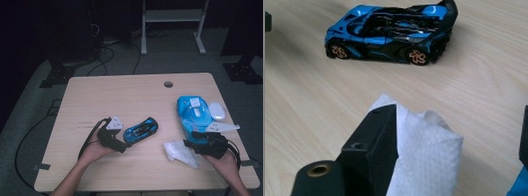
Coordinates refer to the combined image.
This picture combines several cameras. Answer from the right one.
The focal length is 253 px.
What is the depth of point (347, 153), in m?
0.07
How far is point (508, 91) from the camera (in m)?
0.21
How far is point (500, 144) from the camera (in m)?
0.18
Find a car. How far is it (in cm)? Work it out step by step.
Position in the image: (392, 25)
Edge pixels: (324, 41), (451, 30)
Size in pixels = sqrt((451 - 324)^2 + (41 - 30)^2) = 127 px
True size ≈ 13.4 cm
Distance = focal length * true size / size in pixels = 253 * 13.4 / 127 = 26.7 cm
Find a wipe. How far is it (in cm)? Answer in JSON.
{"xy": [425, 179], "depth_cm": 13.5}
